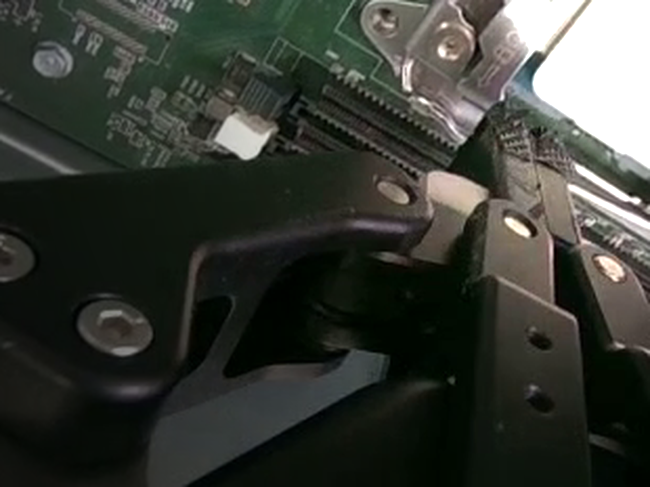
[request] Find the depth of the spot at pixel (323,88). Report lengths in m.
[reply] 0.166
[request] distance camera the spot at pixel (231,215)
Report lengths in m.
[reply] 0.093
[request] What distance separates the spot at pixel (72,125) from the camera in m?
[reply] 0.188
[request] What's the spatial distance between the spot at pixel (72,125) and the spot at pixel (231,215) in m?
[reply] 0.107
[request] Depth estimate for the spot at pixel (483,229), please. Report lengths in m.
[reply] 0.112
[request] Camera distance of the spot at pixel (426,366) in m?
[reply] 0.101
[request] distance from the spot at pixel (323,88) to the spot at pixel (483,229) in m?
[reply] 0.065
